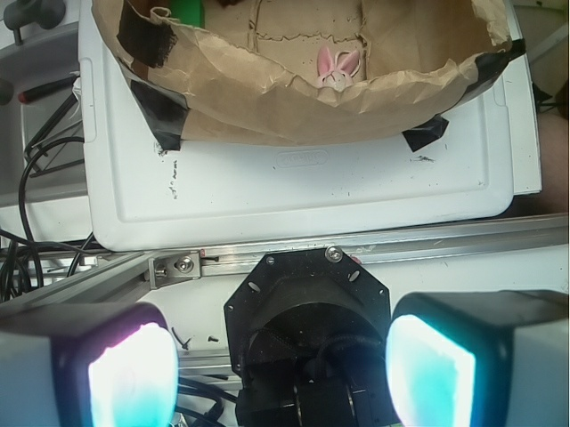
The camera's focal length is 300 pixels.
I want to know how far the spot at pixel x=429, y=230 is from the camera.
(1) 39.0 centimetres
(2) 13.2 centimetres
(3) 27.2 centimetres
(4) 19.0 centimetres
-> 3
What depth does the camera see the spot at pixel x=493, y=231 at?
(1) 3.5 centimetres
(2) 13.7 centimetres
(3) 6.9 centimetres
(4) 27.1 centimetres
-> 4
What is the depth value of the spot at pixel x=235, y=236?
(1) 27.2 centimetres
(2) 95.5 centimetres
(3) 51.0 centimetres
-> 1
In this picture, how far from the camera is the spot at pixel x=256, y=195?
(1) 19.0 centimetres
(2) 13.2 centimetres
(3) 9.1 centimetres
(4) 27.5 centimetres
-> 4
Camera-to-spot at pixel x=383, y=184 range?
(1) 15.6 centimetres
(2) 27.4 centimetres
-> 2
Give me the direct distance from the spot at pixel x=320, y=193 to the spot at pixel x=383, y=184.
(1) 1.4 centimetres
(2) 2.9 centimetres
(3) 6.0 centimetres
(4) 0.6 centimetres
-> 3
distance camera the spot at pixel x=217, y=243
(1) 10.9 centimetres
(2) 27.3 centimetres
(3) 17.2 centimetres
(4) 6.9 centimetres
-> 2
